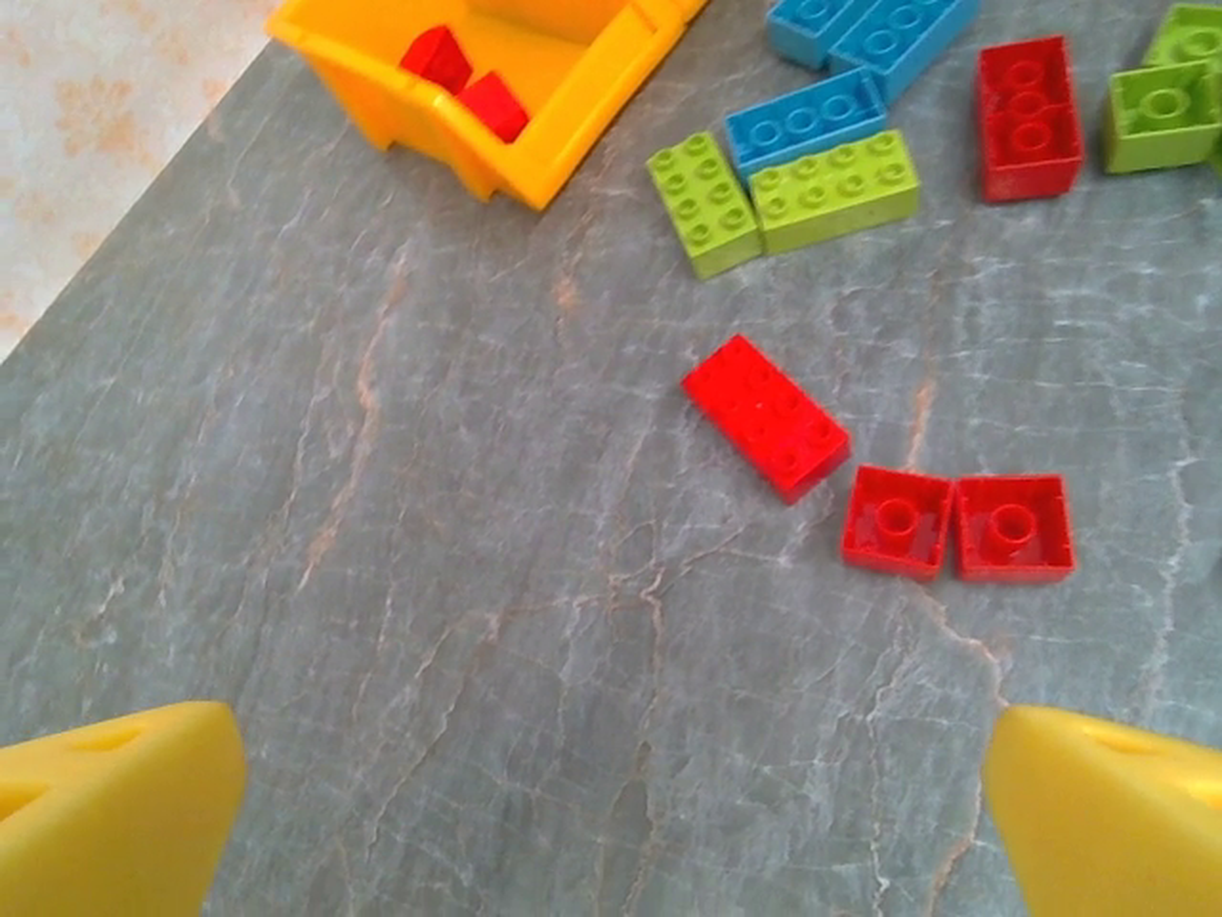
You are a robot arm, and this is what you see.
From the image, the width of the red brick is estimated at 1.3 inches.
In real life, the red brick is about 2.6 inches long.
